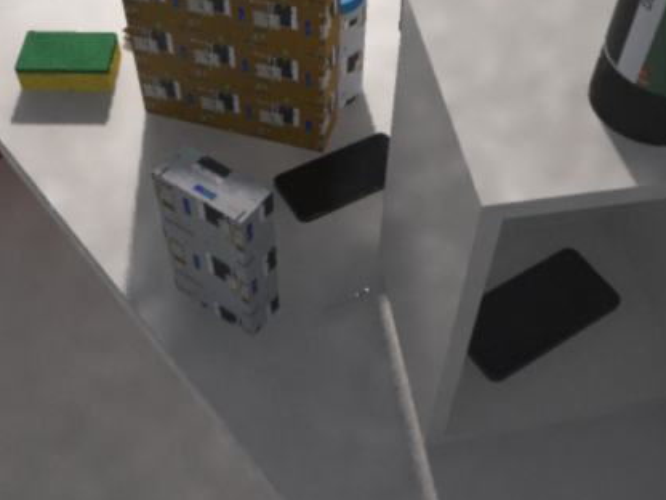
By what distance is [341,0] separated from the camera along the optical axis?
0.841 meters

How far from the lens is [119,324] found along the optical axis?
177.2 cm

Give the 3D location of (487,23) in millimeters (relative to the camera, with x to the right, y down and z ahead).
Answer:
(104, -153, 557)

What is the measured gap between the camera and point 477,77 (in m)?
0.525

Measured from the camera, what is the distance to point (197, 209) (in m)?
0.674

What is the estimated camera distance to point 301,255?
841mm

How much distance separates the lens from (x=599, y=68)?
0.494 m

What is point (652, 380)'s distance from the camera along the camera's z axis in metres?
0.750

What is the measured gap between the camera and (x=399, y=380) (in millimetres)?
764

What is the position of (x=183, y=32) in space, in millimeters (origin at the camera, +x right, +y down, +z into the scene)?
(-148, -215, 834)

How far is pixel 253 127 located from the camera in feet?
3.007
